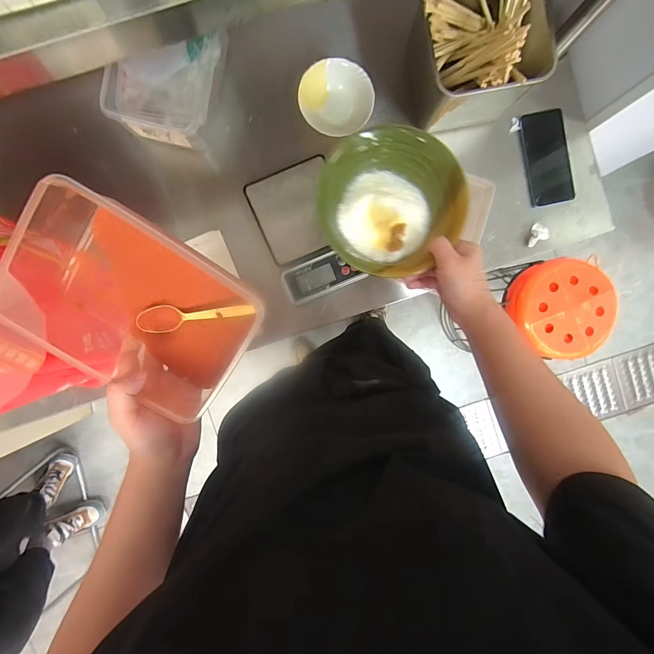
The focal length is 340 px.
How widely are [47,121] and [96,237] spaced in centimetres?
41.7

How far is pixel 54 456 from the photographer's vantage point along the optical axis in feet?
4.630

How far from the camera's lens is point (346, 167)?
435mm

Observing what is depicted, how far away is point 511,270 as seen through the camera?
1.250m

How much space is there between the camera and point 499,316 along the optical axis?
0.406m

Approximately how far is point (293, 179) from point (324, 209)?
0.459 feet

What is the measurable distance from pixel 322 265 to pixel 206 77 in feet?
1.084

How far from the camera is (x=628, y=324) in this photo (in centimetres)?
152.6

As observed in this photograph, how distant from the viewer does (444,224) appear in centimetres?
47.3

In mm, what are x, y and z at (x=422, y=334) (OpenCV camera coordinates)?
(419, 31, 1483)

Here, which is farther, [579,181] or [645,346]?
[645,346]

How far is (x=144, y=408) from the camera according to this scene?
0.332m

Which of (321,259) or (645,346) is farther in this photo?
(645,346)

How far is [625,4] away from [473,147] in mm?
276

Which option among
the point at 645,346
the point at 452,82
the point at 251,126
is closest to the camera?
the point at 452,82

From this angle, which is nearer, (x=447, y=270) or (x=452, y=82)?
(x=447, y=270)

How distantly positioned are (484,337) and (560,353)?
2.492 feet

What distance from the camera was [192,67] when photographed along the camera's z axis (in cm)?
50.9

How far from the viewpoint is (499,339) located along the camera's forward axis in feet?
1.307

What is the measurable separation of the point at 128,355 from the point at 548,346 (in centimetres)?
103.2

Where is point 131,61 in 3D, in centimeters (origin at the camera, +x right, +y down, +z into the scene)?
(-30.1, -40.9, 52.0)

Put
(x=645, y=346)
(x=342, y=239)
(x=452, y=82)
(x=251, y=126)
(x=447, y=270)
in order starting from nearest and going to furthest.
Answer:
(x=447, y=270), (x=342, y=239), (x=452, y=82), (x=251, y=126), (x=645, y=346)

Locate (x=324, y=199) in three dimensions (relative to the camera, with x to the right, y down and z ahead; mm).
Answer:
(-3, -171, 454)
